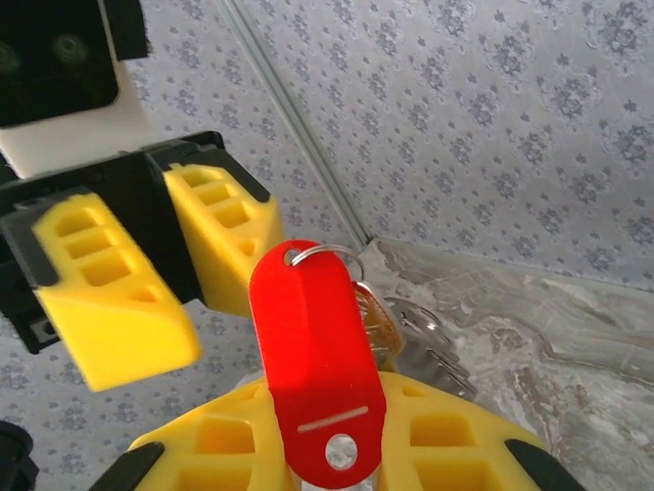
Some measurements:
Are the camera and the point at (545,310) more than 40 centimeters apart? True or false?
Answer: True
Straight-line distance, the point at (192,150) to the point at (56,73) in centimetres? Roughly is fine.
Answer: 5 centimeters
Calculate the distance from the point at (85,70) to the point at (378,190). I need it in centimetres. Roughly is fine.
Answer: 77 centimeters
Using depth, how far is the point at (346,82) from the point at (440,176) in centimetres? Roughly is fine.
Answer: 24 centimeters
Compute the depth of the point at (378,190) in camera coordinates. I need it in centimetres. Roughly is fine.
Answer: 87 centimeters
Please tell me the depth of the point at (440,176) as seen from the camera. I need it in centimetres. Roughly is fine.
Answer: 71 centimeters
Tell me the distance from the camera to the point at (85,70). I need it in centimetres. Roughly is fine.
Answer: 13 centimeters
